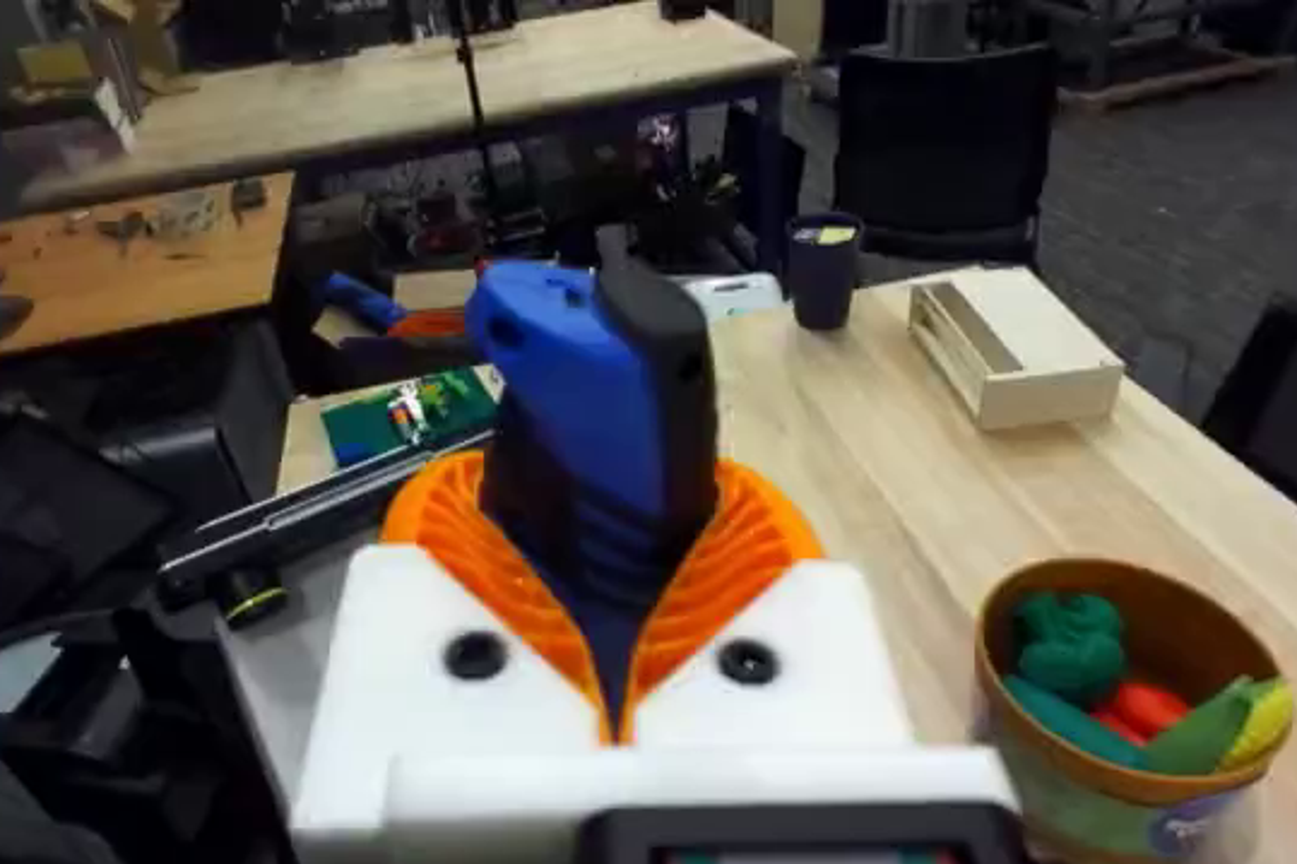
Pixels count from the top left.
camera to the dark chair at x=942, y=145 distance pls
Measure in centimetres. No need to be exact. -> 199 cm.
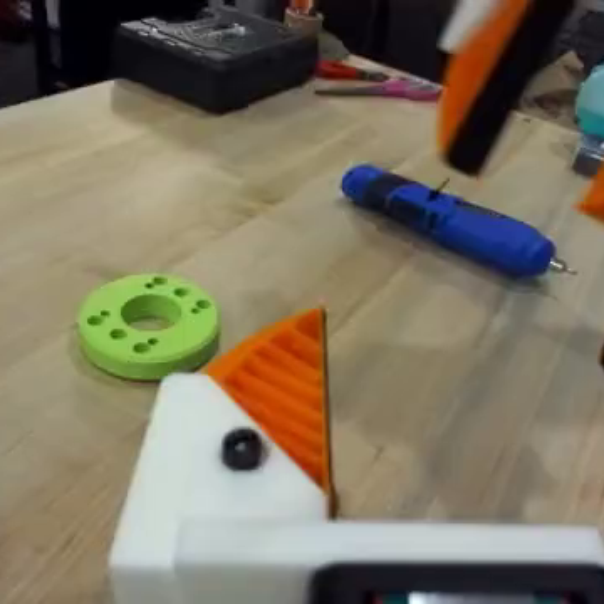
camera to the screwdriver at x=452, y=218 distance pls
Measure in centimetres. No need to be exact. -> 54 cm.
